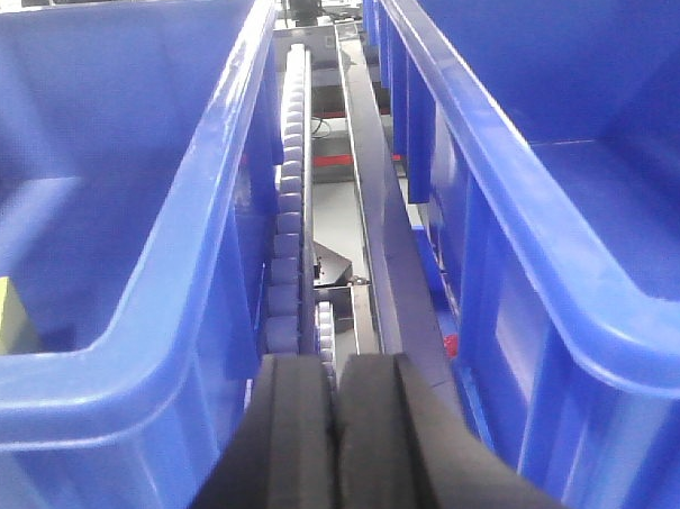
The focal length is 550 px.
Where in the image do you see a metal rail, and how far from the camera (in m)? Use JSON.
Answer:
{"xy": [371, 192], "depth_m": 0.507}

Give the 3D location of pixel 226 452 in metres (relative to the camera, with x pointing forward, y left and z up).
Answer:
(0.084, 0.017, -0.030)

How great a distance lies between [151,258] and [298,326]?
0.238 meters

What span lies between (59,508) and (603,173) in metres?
0.527

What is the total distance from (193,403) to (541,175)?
0.135 meters

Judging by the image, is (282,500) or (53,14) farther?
(53,14)

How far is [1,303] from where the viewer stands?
315 millimetres

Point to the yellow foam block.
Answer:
(0,315)

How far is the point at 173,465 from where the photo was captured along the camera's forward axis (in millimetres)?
165

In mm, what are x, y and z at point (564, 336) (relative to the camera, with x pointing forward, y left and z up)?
(142, -57, -21)

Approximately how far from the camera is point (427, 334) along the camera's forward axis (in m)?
0.353

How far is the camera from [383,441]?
0.088 meters

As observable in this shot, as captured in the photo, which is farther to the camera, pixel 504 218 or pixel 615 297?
pixel 504 218

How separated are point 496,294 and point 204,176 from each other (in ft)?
0.463

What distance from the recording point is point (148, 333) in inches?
5.60

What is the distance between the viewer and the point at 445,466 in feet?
0.252

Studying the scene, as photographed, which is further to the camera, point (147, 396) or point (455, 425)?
point (147, 396)

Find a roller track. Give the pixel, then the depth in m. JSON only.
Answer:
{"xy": [293, 216], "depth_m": 0.503}

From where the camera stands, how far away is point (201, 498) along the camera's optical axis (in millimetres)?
73

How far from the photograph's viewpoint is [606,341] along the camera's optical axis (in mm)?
131
